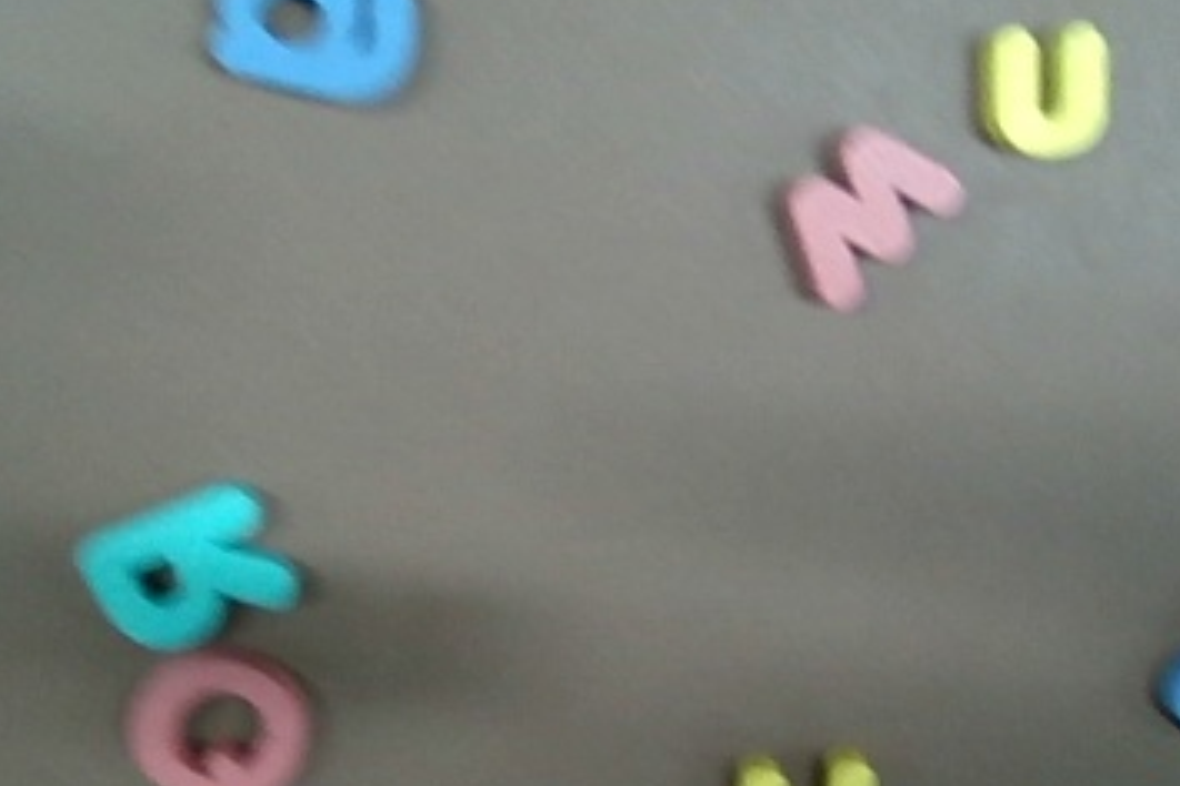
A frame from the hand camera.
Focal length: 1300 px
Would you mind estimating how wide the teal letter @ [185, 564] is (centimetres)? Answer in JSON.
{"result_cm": 3.0}
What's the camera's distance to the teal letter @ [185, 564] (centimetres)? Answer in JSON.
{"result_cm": 24.5}
